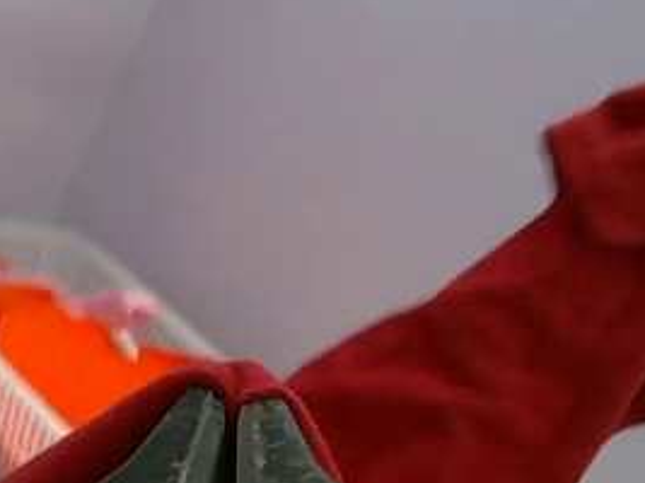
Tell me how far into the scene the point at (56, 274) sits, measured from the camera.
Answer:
972 millimetres
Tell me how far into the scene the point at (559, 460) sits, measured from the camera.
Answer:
353 millimetres
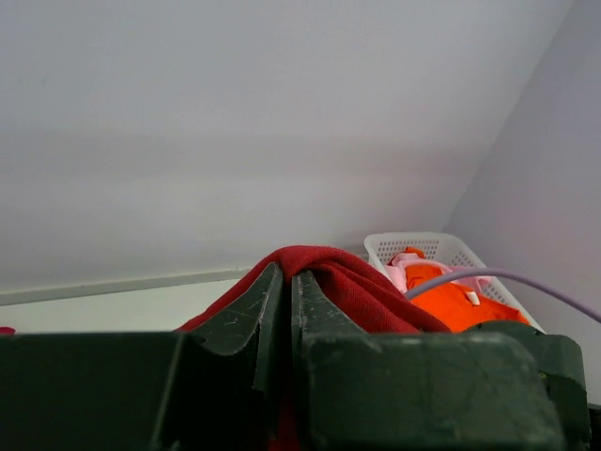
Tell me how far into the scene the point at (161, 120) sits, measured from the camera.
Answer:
538 millimetres
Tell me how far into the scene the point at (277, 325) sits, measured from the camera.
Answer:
101 millimetres
